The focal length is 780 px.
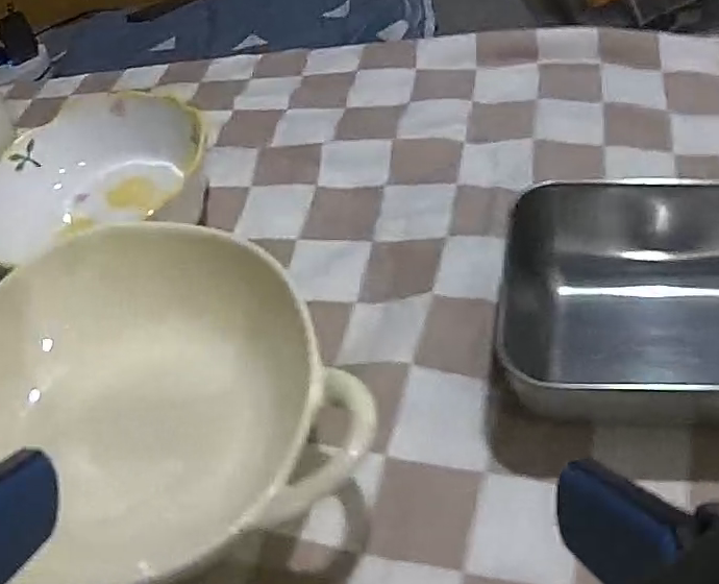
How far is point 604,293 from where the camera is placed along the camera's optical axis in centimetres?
32.4

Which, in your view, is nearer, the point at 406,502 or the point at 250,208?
the point at 406,502

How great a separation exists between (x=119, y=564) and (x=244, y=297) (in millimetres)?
121

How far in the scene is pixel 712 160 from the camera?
0.366 metres

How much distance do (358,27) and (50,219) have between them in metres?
0.490

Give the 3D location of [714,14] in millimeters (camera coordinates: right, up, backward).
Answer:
(412, 316, -785)

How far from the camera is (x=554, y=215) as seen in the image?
0.317m

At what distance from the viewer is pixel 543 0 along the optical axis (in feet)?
2.935

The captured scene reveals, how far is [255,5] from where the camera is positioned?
3.142 feet

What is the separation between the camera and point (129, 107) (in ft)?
1.467

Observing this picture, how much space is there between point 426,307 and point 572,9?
0.630 meters

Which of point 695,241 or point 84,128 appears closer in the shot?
point 695,241

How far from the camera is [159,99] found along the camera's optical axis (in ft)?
1.428

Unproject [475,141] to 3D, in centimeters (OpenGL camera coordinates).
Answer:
(6.3, 8.1, -41.1)

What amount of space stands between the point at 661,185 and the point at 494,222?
0.293 feet

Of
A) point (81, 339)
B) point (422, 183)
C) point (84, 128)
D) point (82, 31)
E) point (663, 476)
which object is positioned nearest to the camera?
point (663, 476)

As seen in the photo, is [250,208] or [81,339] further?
[250,208]

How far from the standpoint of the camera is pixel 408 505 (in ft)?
0.905

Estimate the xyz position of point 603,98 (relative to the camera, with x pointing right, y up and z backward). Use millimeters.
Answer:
(140, 109, -416)

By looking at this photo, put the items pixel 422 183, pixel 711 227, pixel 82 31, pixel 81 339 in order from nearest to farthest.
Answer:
pixel 711 227 → pixel 81 339 → pixel 422 183 → pixel 82 31

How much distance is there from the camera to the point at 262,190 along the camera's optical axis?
418mm

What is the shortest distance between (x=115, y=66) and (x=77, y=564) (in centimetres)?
79.5
